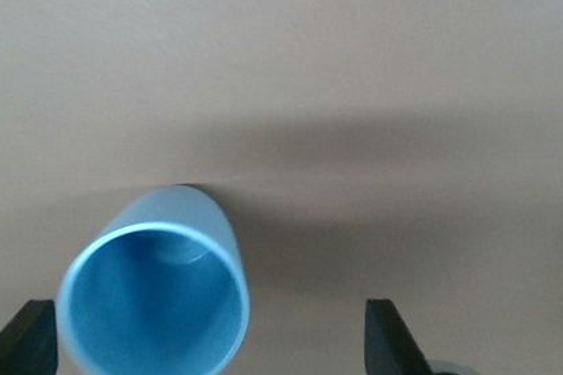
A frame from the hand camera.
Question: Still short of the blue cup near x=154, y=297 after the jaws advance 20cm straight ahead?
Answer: No

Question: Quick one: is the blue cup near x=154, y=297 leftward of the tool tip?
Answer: Yes

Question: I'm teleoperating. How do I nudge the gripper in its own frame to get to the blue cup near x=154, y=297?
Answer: Left 3.8cm, down 4.5cm and forward 10.9cm

